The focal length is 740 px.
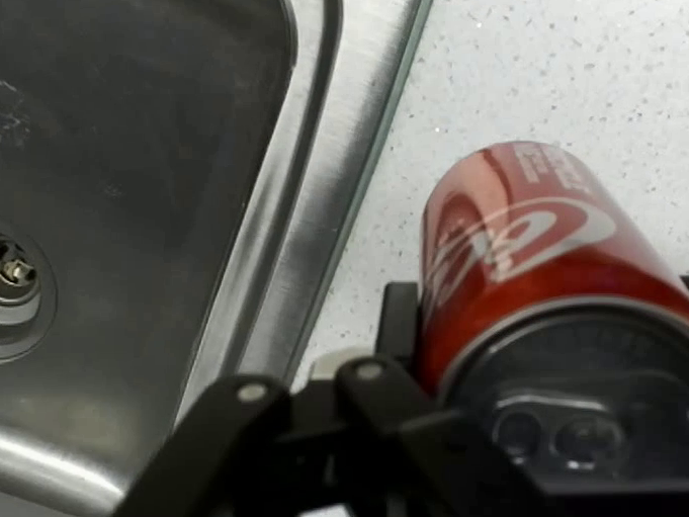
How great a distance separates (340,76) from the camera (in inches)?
13.08

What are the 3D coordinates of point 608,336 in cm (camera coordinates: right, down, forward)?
(4.7, 1.4, 12.9)

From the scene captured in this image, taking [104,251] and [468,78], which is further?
[104,251]

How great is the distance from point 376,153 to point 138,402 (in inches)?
11.20

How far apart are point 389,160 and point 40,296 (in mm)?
298

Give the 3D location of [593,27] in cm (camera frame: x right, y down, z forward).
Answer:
(11.1, -10.3, 32.2)

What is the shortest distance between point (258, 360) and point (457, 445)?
0.290 meters

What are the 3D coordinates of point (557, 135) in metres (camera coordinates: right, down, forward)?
(0.100, -0.058, 0.338)

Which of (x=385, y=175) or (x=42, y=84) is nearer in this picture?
(x=385, y=175)

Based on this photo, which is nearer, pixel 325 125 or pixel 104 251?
pixel 325 125

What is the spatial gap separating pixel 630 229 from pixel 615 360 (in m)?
0.038

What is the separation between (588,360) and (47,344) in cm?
47.7

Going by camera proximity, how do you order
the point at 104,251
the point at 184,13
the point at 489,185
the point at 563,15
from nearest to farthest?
1. the point at 489,185
2. the point at 563,15
3. the point at 184,13
4. the point at 104,251

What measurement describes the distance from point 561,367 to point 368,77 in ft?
0.740

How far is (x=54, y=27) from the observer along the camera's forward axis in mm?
462

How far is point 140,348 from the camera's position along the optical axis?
1.724 feet

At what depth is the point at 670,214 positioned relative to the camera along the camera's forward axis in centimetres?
34.4

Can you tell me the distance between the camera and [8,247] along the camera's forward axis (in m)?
0.530

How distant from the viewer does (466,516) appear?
84mm

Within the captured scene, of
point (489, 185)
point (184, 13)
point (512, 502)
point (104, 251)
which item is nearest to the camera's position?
point (512, 502)

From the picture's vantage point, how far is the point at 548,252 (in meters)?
0.140

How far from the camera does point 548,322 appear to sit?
128mm

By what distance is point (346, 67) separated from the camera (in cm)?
33.1
